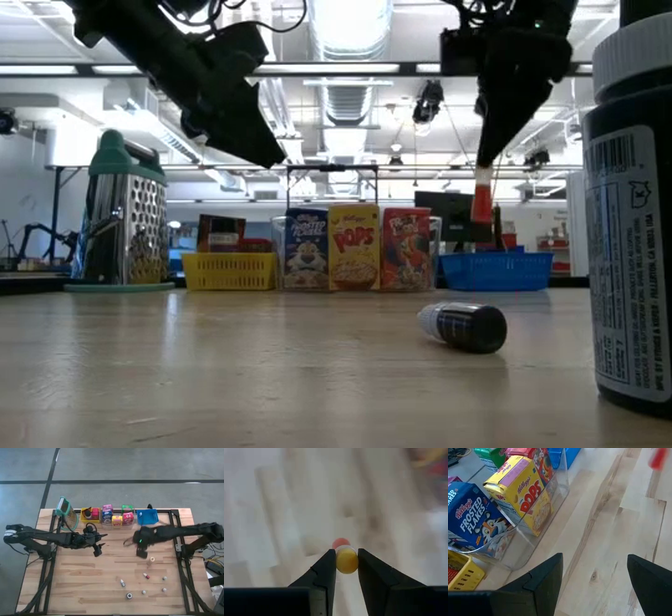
Would a 23 centimeters advance of the TCP along its approach vector fall short of the yellow mini box at 527,492? Answer in JSON. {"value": false}
Would a 6 centimeters advance of the TCP along its approach vector fall short of the blue mini box at 466,522? Answer in JSON. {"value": true}
gripper has to go left to reach the blue mini box at 466,522? Answer in JSON. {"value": true}
lateral delta fingertips to the yellow mini box at 527,492
[centimeters] Answer in JSON. Count right as positive. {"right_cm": -9.7}
